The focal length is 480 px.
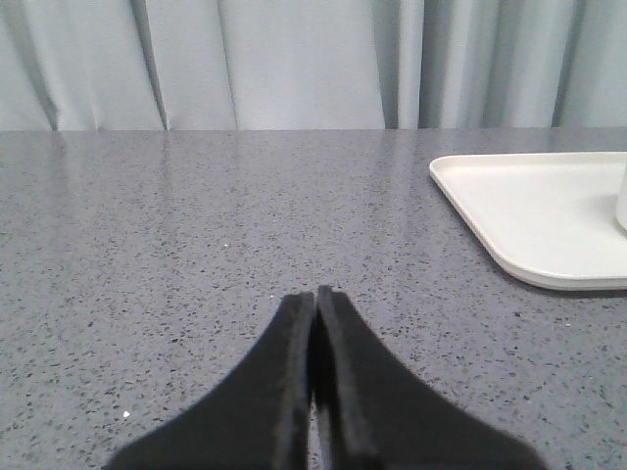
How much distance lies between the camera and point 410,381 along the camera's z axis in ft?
0.249

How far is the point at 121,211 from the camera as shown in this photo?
1.234ft

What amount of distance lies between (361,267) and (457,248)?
0.227 feet

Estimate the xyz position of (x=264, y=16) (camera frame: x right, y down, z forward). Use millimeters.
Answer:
(-57, -223, 546)

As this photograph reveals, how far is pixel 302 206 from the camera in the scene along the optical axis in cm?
38.4

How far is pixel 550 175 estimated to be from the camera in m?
0.435

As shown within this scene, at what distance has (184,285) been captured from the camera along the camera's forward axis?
279 mm

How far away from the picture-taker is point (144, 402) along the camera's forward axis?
199 millimetres

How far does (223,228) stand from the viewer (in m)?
0.348

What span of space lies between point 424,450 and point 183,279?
0.803 feet

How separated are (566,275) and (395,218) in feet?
0.419

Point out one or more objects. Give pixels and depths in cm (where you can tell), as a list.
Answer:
- mug [621, 196]
- plate [529, 210]: 36.8 cm

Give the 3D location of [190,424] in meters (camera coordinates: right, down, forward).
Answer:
(-0.016, 0.028, 0.064)

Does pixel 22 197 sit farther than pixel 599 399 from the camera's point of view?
Yes

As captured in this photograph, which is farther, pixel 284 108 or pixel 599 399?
pixel 284 108

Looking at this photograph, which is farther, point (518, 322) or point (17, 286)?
point (17, 286)

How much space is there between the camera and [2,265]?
0.992ft

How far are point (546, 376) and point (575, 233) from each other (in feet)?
0.506
